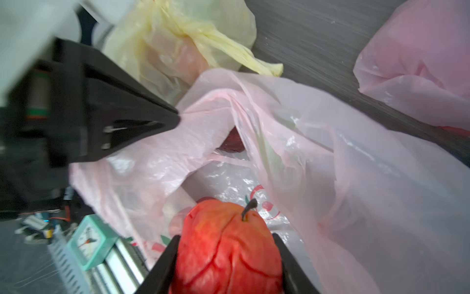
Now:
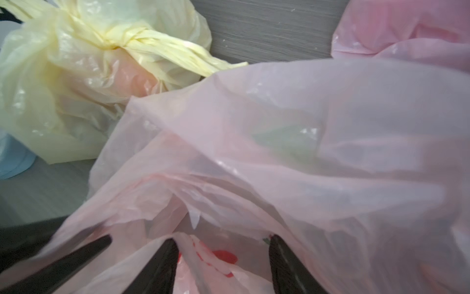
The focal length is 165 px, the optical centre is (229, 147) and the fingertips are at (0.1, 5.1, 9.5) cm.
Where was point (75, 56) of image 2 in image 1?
[159, 39]
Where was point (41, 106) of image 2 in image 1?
[132, 70]
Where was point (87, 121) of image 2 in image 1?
[156, 86]
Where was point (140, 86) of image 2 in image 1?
[196, 68]
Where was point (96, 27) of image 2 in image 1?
[177, 20]
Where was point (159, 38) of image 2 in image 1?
[221, 37]
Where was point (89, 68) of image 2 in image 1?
[166, 48]
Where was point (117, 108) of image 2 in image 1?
[176, 81]
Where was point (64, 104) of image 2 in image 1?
[144, 71]
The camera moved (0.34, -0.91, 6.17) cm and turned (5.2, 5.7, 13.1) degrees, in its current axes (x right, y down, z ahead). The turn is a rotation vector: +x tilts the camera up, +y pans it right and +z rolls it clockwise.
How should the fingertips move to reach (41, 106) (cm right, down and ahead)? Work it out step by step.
In image 1: (132, 70)
Lens distortion: small
Without the rotation = (132, 70) rotated by (-5.2, -5.7, -13.1) degrees = (98, 109)
Parallax in x = 98 - 41 = 57 px
Pixels from centre = 98 - 229 = -131 px
Depth = (focal length * move right - pixels from centre * move ahead) / parallax = (165 * 0.34 - (-131) * 6.17) / 57 = (56.1 - (-808.27)) / 57 = 864.37 / 57 = 15.2 cm
Right of the camera ~ -17.4 cm
Down from the camera ~ -3.5 cm
From the fingertips = (right, down, depth) - fingertips = (-17.4, -3.5, 15.2) - (0.1, 5.1, 9.5) = (-17.5, -8.6, 5.7) cm
Between the fingers? no
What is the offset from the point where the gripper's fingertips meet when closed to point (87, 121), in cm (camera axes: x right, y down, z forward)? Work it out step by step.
In image 1: (156, 86)
Lens distortion: small
Without the rotation = (156, 86) rotated by (-5.2, -5.7, -13.1) degrees = (127, 120)
Parallax in x = 127 - 87 = 40 px
Pixels from centre = 127 - 229 = -102 px
Depth = (focal length * move right - pixels from centre * move ahead) / parallax = (165 * 0.34 - (-102) * 6.17) / 40 = (56.1 - (-629.34)) / 40 = 685.44 / 40 = 17.1 cm
Right of the camera ~ -14.7 cm
Down from the camera ~ -2.5 cm
From the fingertips = (right, down, depth) - fingertips = (-14.7, -2.5, 17.1) - (0.1, 5.1, 9.5) = (-14.8, -7.6, 7.6) cm
Between the fingers? no
